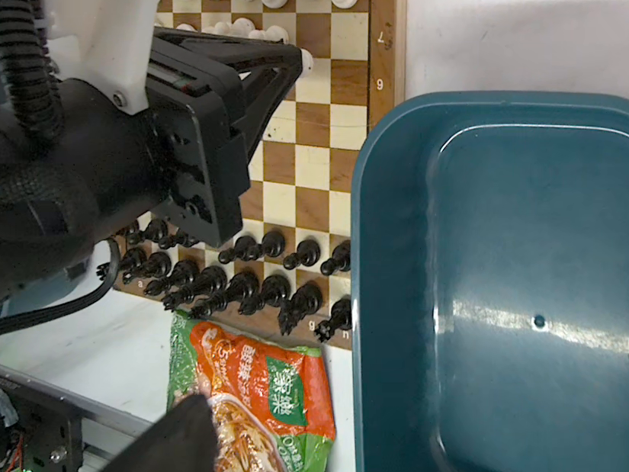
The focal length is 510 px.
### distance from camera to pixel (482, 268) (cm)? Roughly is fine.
29 cm.

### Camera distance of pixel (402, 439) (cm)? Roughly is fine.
32 cm.

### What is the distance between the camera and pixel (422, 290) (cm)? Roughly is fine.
31 cm.

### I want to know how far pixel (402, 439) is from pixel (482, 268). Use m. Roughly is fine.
0.10 m.

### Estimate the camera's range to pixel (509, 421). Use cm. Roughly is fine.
30 cm.

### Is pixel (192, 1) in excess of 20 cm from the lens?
Yes.

